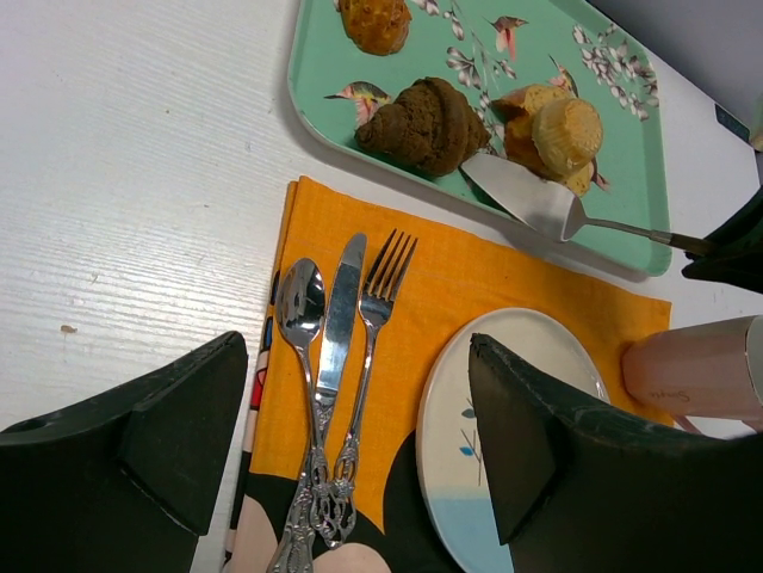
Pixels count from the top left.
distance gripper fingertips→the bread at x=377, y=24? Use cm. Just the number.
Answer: 30.1
